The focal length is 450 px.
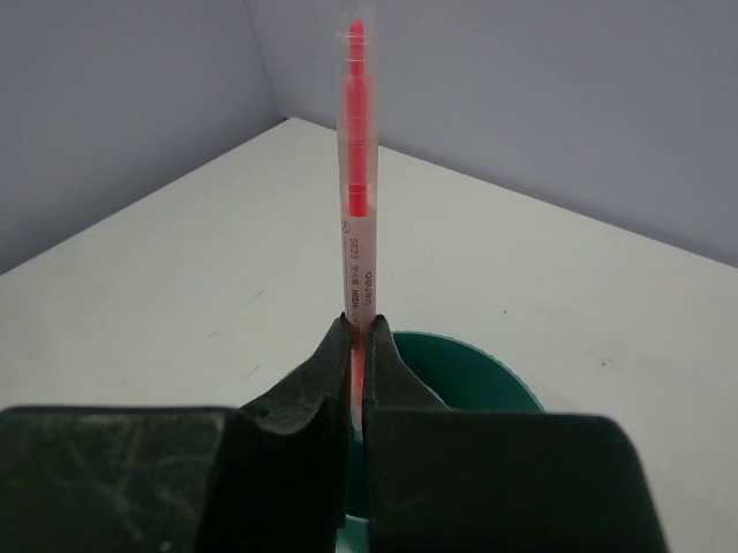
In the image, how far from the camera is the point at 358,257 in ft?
0.420

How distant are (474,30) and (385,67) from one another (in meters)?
0.135

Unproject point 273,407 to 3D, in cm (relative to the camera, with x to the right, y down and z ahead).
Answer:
(-1.8, 2.3, 7.7)

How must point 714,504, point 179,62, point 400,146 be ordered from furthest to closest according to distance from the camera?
point 179,62
point 400,146
point 714,504

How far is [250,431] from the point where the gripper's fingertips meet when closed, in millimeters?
109

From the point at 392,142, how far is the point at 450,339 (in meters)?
0.408

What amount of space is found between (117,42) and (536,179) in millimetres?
538

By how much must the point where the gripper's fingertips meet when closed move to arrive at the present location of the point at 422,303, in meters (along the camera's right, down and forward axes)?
(0.043, 0.007, 0.238)

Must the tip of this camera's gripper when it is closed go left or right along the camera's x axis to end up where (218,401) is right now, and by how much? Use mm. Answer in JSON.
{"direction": "left", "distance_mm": 118}

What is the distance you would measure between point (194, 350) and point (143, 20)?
45.5 cm

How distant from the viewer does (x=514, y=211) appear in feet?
1.500

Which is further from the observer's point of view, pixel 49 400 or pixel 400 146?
pixel 400 146

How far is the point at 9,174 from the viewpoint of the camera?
0.538 m

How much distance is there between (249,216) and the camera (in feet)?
1.742

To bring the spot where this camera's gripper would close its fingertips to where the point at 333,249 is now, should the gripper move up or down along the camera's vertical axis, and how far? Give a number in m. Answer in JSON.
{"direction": "up", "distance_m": 0.043}

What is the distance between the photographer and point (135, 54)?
1.908 feet

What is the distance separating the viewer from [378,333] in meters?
0.128

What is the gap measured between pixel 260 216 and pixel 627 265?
0.384 meters

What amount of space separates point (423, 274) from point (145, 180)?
468 millimetres

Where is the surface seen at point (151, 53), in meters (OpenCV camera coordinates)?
(-0.302, -0.292, 0.594)

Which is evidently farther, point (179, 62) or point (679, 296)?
point (179, 62)

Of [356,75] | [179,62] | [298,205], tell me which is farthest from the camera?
[179,62]

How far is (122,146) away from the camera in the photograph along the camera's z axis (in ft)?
2.010

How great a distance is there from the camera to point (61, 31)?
522 mm

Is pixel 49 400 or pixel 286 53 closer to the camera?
pixel 49 400

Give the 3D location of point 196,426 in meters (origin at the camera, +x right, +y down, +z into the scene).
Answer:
(-0.013, 0.011, 0.033)

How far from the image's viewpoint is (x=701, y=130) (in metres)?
0.328
